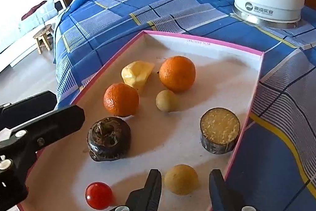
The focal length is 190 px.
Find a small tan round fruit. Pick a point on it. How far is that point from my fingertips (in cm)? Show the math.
Where the fingertips would meet: at (186, 176), depth ≈ 12.9 cm
Small tan round fruit: at (181, 179), depth ≈ 14.5 cm
Ahead = object depth − fingertip depth = 14.5 − 12.9 = 1.6 cm
Right of the fingertips ≈ -0.4 cm
Down from the fingertips ≈ 0.7 cm
Straight-line distance = √(ahead² + right² + down²) = √(1.6² + (-0.4)² + 0.7²) = 1.8 cm
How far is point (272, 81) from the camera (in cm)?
21.6
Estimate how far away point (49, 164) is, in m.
0.179
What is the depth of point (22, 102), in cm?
11.0
